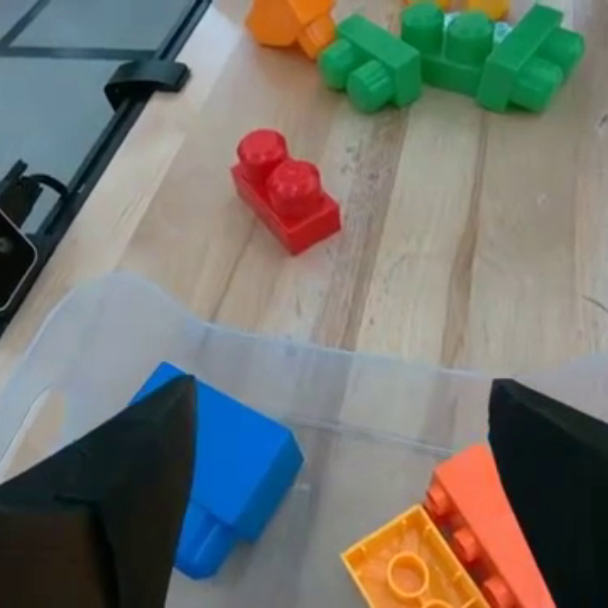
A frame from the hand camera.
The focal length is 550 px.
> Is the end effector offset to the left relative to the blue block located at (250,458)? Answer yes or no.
No
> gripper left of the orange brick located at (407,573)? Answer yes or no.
Yes
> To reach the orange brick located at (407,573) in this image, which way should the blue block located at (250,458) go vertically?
down
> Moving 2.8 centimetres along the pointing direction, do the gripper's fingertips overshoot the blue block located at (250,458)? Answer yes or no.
No
